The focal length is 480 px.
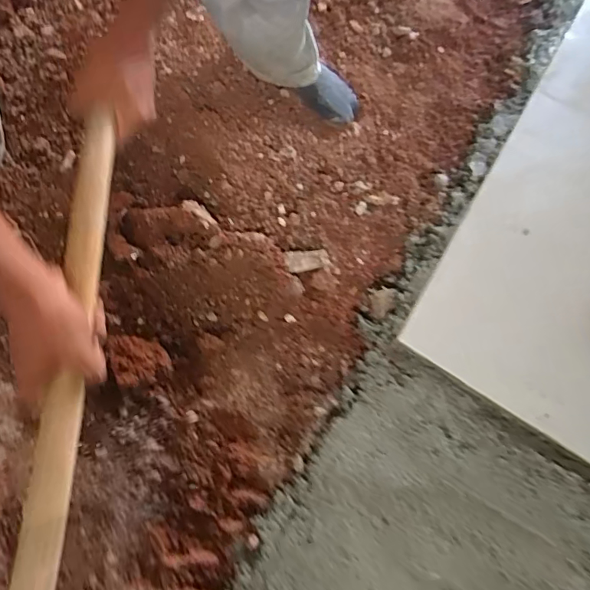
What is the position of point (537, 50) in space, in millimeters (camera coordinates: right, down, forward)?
(468, -490, 1009)

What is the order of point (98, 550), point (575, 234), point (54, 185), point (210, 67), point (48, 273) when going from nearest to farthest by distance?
point (48, 273), point (98, 550), point (54, 185), point (210, 67), point (575, 234)

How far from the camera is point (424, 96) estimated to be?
1.007m

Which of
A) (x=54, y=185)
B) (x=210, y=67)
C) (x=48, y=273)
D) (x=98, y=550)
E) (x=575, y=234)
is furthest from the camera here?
(x=575, y=234)

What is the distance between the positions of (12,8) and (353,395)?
992mm

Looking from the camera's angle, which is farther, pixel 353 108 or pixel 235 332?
pixel 353 108

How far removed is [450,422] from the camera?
30.78 inches

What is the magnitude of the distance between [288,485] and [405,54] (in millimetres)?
850

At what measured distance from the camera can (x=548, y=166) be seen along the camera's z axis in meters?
1.159

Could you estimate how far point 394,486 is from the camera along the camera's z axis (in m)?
0.744

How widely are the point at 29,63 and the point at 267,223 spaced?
1.892ft

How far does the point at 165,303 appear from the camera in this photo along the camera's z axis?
765mm

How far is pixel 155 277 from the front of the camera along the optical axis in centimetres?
74.8

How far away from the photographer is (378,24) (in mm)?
1007

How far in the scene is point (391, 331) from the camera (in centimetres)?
80.7

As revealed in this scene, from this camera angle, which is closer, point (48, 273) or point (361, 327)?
point (48, 273)

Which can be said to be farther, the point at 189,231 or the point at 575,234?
the point at 575,234

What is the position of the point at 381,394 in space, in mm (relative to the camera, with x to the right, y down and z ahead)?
(123, 150, 781)

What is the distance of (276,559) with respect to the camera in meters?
0.686

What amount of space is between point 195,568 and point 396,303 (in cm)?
49.9

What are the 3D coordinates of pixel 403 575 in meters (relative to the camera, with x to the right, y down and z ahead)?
(0.137, 0.378, 0.713)

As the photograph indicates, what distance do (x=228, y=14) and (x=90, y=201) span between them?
50.0 cm

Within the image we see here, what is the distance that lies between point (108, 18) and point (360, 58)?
0.520m
